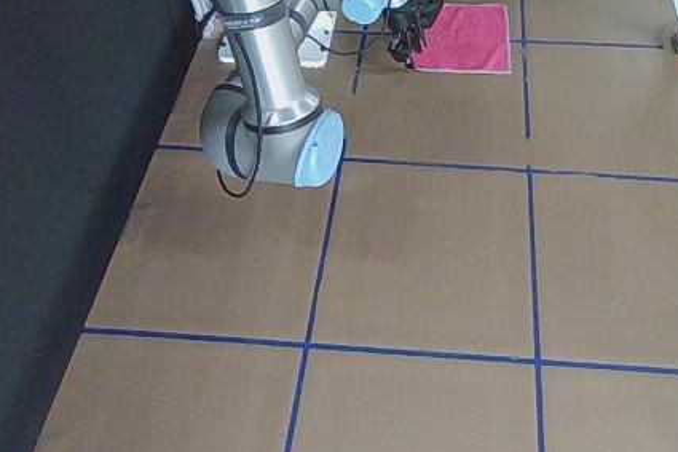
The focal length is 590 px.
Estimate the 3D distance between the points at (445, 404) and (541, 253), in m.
0.339
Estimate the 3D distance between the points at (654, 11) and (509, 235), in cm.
79.5
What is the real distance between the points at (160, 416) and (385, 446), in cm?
37.1
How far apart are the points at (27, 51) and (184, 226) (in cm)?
40.0
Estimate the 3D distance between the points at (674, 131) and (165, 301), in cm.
110.3
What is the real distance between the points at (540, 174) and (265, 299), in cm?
60.2
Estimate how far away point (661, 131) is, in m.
1.297
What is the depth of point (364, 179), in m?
1.222
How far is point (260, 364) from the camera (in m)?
1.003
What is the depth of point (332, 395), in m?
0.974
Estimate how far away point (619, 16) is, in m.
1.515
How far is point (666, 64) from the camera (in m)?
1.412
